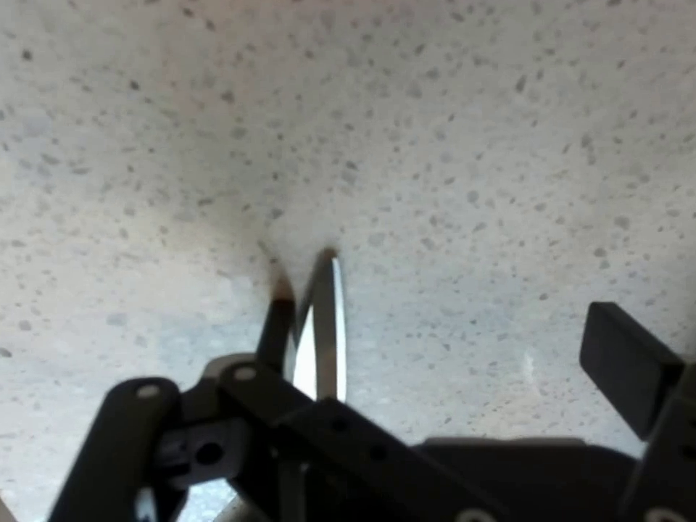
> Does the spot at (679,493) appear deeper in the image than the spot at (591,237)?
no
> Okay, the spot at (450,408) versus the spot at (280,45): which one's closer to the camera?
the spot at (280,45)
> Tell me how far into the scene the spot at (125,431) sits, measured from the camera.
9.4 centimeters
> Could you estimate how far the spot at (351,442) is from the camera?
8.7 centimeters
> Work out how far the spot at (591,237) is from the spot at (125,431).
13.8 centimeters
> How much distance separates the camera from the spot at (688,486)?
7.6 centimeters
